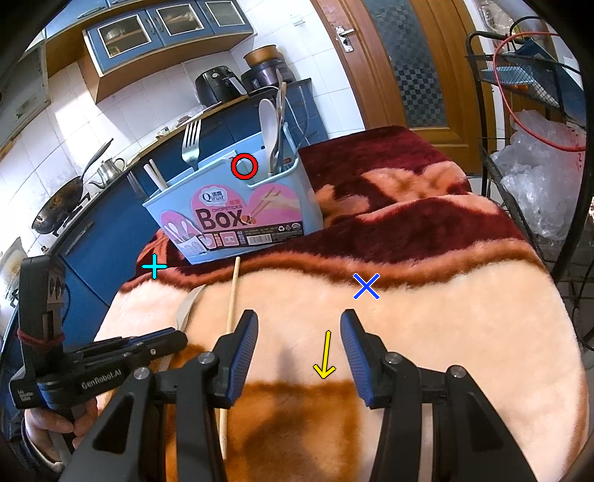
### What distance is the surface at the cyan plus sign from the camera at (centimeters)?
36.0

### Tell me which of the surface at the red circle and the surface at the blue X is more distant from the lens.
surface at the red circle

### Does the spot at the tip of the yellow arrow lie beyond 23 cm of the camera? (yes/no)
no

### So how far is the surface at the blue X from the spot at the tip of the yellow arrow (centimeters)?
6.9

